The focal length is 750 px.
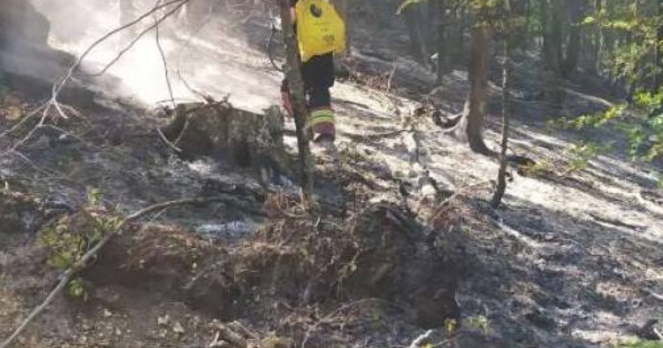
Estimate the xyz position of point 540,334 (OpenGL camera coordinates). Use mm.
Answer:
(1326, -1022, -4996)

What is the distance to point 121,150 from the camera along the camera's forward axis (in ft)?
20.5

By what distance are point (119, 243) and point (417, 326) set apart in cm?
185

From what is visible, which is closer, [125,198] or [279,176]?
[125,198]

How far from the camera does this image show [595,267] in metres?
6.39

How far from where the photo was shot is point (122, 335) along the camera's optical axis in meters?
3.98

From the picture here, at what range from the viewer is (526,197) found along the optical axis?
8.13 metres

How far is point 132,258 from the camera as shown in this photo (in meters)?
4.31

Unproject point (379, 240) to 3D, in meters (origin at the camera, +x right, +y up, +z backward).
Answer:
(0.29, -0.41, -4.73)

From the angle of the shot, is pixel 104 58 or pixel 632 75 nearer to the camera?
pixel 632 75

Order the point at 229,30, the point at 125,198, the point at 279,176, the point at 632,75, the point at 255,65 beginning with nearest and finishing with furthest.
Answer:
the point at 125,198
the point at 279,176
the point at 632,75
the point at 255,65
the point at 229,30

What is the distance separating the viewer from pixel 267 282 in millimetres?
4466

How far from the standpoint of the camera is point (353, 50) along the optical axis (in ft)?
58.5

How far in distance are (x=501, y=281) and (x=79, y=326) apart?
3.04 meters

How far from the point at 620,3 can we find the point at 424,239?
26164mm

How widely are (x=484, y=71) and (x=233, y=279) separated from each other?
5.82 meters

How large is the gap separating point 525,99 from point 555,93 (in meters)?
0.78

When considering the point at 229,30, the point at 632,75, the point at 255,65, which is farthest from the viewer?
the point at 229,30

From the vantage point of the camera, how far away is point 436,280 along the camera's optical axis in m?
4.82

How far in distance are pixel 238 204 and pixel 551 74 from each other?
52.7ft

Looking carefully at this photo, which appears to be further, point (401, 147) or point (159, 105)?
point (401, 147)

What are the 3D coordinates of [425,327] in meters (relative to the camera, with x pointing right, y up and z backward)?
(0.55, -0.92, -4.61)

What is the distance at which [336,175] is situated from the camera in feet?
22.0
